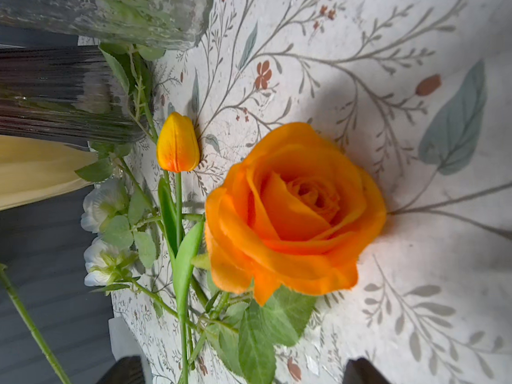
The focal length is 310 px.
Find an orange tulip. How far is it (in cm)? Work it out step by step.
Location: (178, 156)
Edge pixels: (157, 142), (197, 142)
Size in the image = 197 - 157 = 40 px
Physical size ~ 3.1 cm
Depth = focal length * physical size / size in the image = 310 * 3.1 / 40 = 24.0 cm
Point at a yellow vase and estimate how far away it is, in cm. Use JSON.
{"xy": [9, 172], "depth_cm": 41.3}
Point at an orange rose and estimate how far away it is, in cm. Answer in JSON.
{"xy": [296, 208], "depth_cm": 11.2}
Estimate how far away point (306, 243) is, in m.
0.105
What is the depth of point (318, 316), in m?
0.164
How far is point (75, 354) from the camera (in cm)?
73.0
